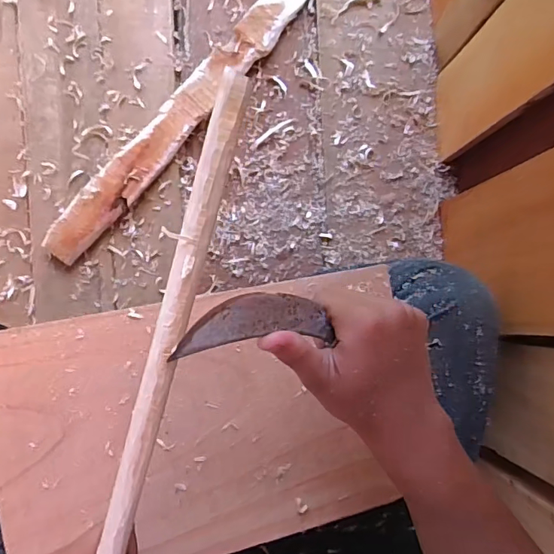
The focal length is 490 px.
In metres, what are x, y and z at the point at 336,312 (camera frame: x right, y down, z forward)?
(0.037, 0.022, 0.299)

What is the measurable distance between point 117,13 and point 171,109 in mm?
137

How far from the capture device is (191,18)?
0.652 metres

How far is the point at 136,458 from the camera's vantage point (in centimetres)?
23.7

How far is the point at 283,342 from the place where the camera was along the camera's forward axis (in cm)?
26.9

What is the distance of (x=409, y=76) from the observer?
25.80 inches

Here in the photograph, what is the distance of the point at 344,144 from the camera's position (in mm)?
650

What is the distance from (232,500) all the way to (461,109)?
0.499 meters

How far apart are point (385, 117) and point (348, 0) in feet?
0.518

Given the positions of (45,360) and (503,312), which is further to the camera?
(503,312)

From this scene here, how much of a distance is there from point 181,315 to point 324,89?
0.509 m

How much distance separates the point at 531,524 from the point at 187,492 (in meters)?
0.363

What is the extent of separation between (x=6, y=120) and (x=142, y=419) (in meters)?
0.533

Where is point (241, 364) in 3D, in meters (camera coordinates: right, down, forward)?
(-0.028, 0.071, 0.399)

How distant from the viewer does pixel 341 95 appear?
25.62 inches

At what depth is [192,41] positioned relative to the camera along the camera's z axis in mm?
649

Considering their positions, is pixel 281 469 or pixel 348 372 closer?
pixel 348 372

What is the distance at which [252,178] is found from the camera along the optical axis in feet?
2.113

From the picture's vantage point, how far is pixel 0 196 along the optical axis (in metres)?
0.620

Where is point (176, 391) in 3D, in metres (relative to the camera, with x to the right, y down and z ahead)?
(-0.079, 0.091, 0.395)

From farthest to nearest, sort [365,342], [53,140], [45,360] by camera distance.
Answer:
[53,140] > [45,360] > [365,342]

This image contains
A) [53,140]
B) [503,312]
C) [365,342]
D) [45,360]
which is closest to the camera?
[365,342]

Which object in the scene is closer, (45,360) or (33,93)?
(45,360)
